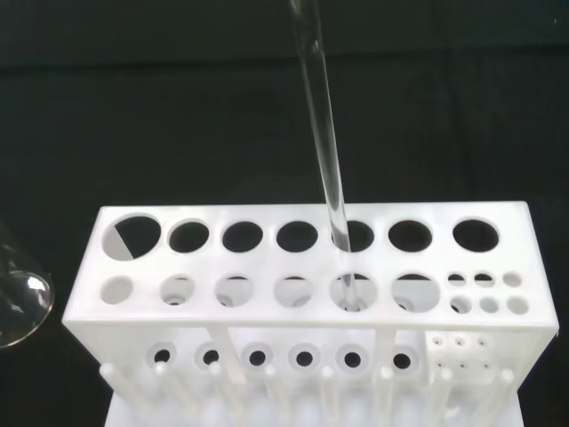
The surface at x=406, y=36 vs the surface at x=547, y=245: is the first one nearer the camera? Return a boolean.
False
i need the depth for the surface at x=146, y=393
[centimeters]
Approximately 30.8 centimetres
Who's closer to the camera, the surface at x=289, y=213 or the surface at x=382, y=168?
The surface at x=289, y=213
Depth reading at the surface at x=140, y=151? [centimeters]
Approximately 44.6 centimetres
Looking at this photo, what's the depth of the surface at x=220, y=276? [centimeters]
Approximately 26.6 centimetres
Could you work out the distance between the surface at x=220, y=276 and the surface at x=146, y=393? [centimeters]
Approximately 9.4 centimetres
